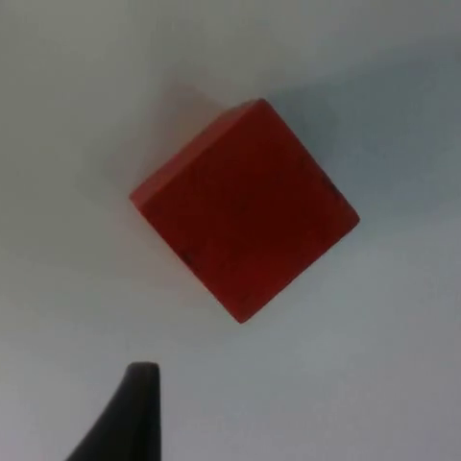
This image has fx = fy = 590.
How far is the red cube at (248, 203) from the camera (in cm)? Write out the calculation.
True size: about 5.1 cm
Opposite edges: (184, 260), (308, 152)
Size in the image = sqrt((308 - 184)^2 + (260 - 152)^2) = 164 px
Distance from the camera = focal length * true size / size in the image = 590 * 5.1 / 164 = 18.3 cm
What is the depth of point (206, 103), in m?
0.226
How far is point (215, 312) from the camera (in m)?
0.235
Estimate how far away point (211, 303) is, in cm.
23.4
